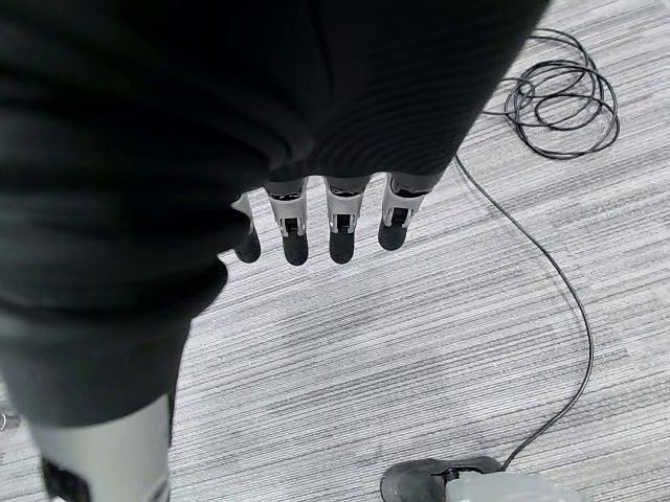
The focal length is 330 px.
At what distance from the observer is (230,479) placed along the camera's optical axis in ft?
2.051

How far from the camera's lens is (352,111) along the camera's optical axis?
0.229 feet

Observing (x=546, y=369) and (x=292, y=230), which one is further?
(x=546, y=369)

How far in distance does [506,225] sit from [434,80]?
63.9cm

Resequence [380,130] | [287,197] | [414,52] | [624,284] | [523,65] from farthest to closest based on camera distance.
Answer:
[523,65] → [624,284] → [287,197] → [380,130] → [414,52]

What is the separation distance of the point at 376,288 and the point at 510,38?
60.3 centimetres

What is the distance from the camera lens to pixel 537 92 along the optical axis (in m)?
0.680

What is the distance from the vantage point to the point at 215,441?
65.2 cm

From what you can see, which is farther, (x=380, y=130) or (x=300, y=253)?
(x=300, y=253)

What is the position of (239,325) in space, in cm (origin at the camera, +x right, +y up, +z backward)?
(-17.2, -12.6, -71.2)

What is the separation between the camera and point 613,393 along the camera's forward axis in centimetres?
50.6

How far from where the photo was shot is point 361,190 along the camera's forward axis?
0.426 feet

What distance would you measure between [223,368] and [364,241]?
0.397m

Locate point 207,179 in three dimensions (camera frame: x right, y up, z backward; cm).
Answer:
(-2.0, 1.6, -6.1)

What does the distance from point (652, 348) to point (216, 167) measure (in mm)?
709

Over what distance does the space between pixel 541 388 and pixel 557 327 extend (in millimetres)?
104

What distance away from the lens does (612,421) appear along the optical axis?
1.629 feet

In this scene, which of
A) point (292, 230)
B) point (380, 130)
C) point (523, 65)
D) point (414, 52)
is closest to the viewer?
point (414, 52)

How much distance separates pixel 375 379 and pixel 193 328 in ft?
1.353

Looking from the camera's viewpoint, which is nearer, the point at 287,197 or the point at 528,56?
the point at 287,197

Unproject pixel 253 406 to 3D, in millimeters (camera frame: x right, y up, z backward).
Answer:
(-128, -274, -652)

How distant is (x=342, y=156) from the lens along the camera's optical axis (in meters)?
0.087

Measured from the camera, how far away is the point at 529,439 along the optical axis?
524 mm
